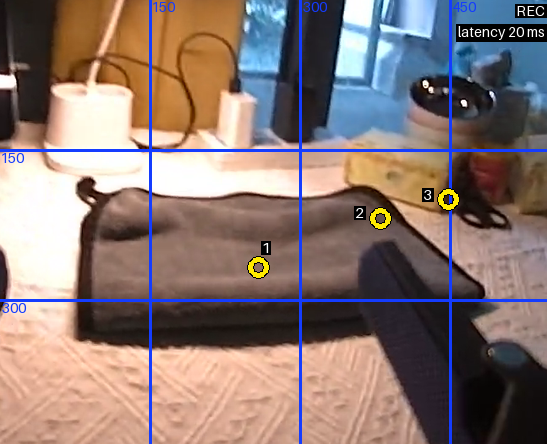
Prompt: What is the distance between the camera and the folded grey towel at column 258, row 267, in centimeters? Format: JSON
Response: {"result_cm": 38.7}

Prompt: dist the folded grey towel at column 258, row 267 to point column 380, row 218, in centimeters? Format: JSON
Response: {"result_cm": 16.6}

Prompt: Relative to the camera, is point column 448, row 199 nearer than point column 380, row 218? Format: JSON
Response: {"result": false}

